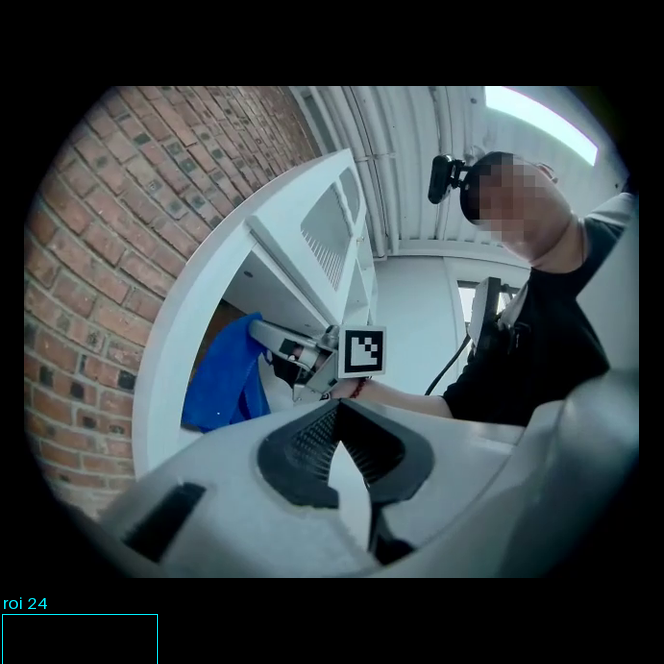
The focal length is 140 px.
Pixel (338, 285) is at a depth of 14 inches.
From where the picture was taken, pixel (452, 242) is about 55 inches away.
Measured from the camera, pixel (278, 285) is 8 inches away.
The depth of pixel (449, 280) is 53 inches.
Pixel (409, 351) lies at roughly 48 inches from the camera.
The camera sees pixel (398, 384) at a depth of 45 inches.
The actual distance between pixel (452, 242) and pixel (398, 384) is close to 74 inches.
